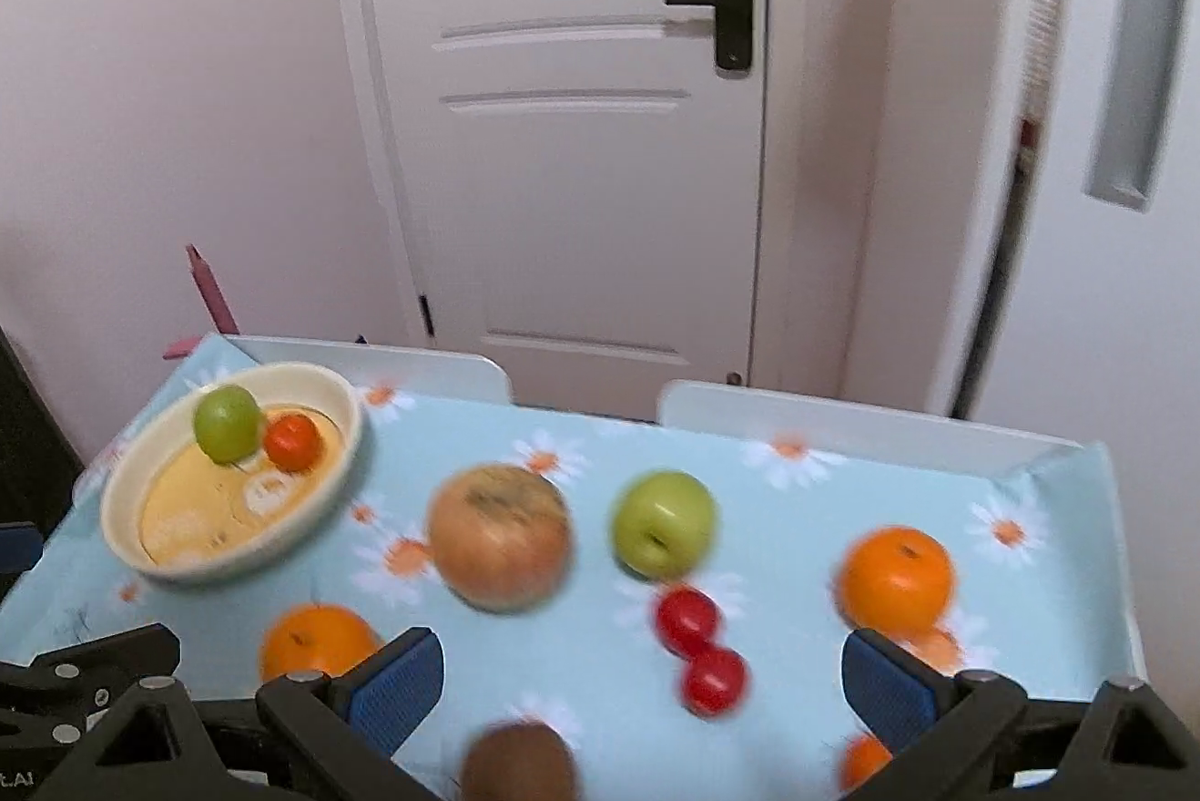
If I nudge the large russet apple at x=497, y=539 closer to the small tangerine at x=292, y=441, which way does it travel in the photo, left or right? Left
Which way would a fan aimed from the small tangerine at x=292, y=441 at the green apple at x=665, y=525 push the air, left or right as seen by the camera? Right
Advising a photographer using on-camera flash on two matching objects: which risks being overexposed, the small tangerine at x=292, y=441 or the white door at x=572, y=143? The small tangerine
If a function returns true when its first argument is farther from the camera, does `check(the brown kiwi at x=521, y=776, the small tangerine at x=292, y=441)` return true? No
